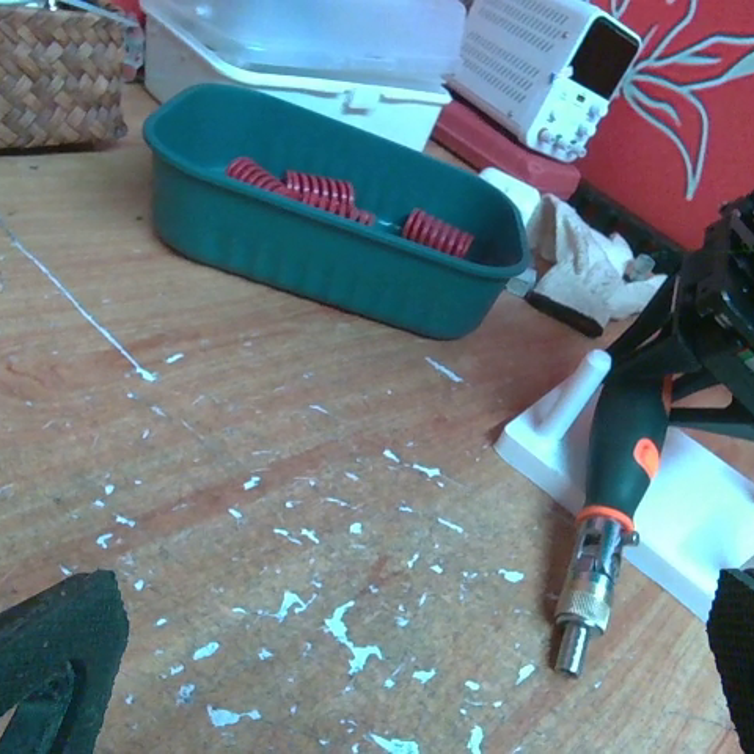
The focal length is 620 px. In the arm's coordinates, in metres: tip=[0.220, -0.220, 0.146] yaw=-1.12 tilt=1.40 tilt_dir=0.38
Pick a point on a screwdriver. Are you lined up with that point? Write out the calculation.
Screwdriver: pixel (621, 456)
Spot straight below the gripper: below the image
Gap right in the image ≈ 0.133 m
Gap up in the image ≈ 0.160 m
Image right, in the arm's axes = (cos(yaw), sin(yaw)) = (cos(-1.12), sin(-1.12)) = (0.436, -0.900)
Image up, in the arm's axes = (-sin(yaw), cos(yaw)) = (0.900, 0.436)
Move = gap right × image right + gap up × image up = 0.133 × (0.436, -0.900) + 0.160 × (0.900, 0.436) = (0.202, -0.050) m
Target = tip + move = (0.220, -0.220) + (0.202, -0.050) = (0.422, -0.270) m
Length of the move = √(0.202² + (-0.050)²) = 0.208 m
Lined up (within 0.02 m)? 0.208 ≥ 0.02, so no
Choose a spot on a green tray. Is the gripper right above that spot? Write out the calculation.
Green tray: pixel (322, 252)
Spot straight below the gripper: below the image
Gap right in the image ≈ -0.029 m
Gap up in the image ≈ 0.274 m
Image right, in the arm's axes = (cos(yaw), sin(yaw)) = (cos(-1.12), sin(-1.12)) = (0.436, -0.900)
Image up, in the arm's axes = (-sin(yaw), cos(yaw)) = (0.900, 0.436)
Move = gap right × image right + gap up × image up = -0.029 × (0.436, -0.900) + 0.274 × (0.900, 0.436) = (0.234, 0.146) m
Target = tip + move = (0.220, -0.220) + (0.234, 0.146) = (0.454, -0.074) m
Length of the move = √(0.234² + 0.146²) = 0.276 m
Lined up (within 0.02 m)? 0.276 ≥ 0.02, so no
